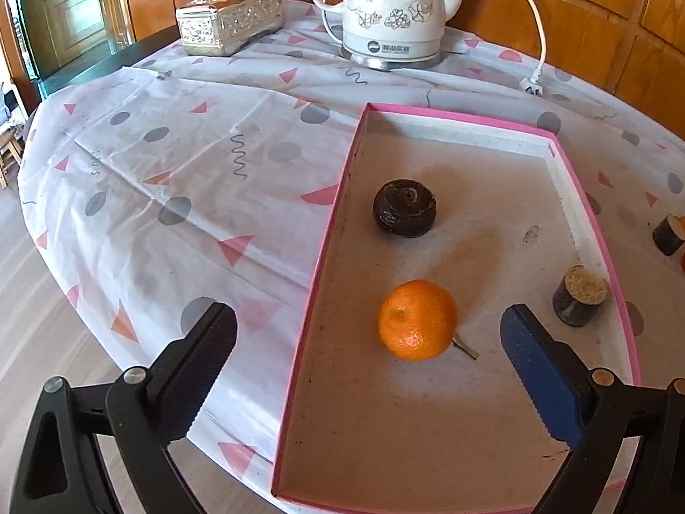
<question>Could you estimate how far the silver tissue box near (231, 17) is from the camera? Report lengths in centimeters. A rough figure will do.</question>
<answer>44</answer>
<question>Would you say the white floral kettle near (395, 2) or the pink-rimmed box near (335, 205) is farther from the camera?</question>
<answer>white floral kettle</answer>
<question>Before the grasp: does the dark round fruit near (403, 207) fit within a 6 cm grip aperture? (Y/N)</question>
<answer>Y</answer>
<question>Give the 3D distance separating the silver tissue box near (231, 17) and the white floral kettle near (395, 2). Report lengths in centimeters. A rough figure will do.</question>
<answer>27</answer>
